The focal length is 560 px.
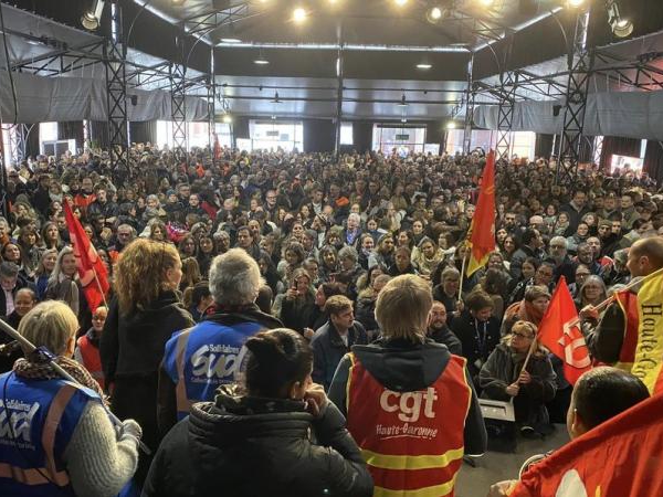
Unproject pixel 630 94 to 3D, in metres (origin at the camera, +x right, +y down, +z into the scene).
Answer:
(6.72, -3.47, 12.97)

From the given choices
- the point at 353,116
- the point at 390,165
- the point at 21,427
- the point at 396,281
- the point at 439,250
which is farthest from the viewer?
the point at 353,116

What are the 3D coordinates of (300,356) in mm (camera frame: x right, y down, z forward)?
(-91, 310, 1622)

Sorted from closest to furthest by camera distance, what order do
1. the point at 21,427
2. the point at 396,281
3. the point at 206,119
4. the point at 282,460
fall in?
the point at 282,460 < the point at 21,427 < the point at 396,281 < the point at 206,119

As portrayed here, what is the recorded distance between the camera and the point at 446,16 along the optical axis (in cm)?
1799

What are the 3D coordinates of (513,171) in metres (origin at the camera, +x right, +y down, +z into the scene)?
(5.92, -2.51, 18.67)

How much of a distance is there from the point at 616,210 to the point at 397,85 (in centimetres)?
2136

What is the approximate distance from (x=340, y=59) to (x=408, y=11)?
380cm

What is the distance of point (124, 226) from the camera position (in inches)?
285

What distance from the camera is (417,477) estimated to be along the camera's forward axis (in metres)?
2.15

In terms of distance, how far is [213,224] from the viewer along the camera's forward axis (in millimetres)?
9130

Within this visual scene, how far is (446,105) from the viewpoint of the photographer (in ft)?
99.3

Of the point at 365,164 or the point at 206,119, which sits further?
the point at 206,119

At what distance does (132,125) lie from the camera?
84.4ft

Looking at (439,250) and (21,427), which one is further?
(439,250)

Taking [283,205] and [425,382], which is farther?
[283,205]

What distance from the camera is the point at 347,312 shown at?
401 centimetres

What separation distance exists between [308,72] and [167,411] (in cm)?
2859

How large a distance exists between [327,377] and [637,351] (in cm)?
192

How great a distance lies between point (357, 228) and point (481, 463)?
5.25 metres

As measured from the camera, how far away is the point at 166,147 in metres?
24.2

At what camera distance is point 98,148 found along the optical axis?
21.3 metres

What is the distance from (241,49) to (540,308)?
2649cm
